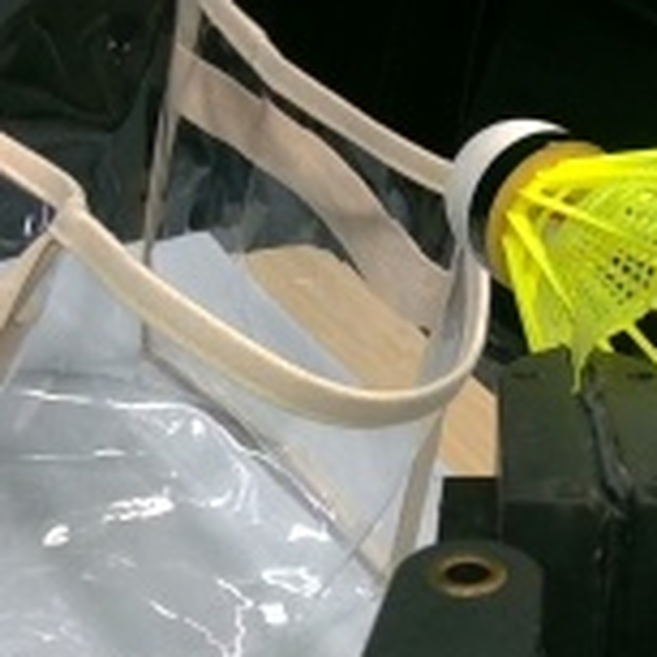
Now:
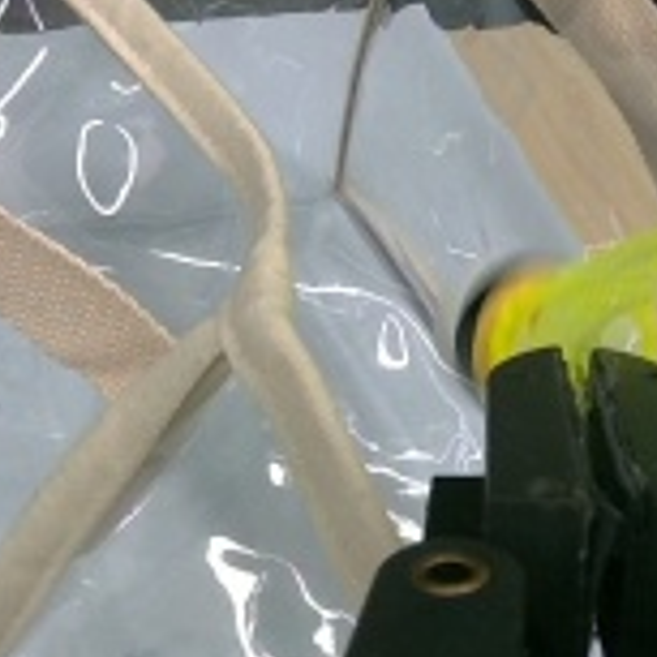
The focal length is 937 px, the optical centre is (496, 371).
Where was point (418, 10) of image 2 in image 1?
[204, 236]
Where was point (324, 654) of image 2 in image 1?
[160, 646]
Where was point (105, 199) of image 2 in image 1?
out of view
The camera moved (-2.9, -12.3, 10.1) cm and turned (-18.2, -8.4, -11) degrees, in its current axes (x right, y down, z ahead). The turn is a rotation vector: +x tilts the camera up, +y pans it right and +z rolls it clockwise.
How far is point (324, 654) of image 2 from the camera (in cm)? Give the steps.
Match in image 1: (160, 646)
Lens distortion: small
With the camera's turn undone = (160, 646) rotated by (18.2, 8.4, 11) degrees = (301, 286)
Shift in y = 286 - 654 = -368 px
Pixels from centre = 286 - 371 = -85 px
Depth = (focal length * move down - pixels from centre * move ahead) / shift = (937 * (-12.3) - (-85) * 10.1) / (-368) = (-11525.1 - (-858.5)) / (-368) = -10666.6 / (-368) = 29.0 cm
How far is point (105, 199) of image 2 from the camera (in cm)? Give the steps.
Match in image 1: out of view, so can't triangulate
Estimated depth ≈ 34.5 cm
